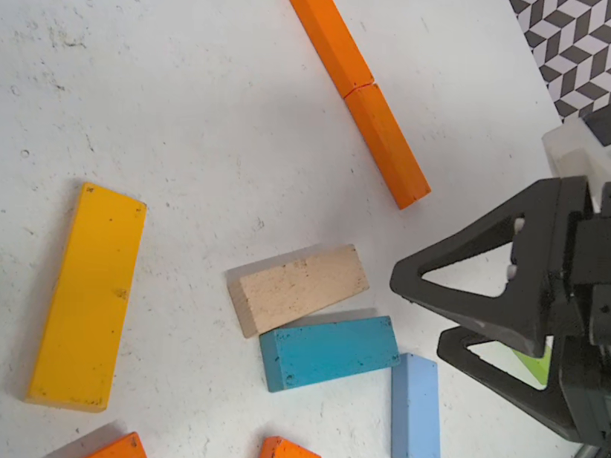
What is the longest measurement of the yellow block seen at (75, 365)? roughly 0.089m
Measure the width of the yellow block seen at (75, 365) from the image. roughly 0.030m
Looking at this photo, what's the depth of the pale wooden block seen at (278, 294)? roughly 0.273m
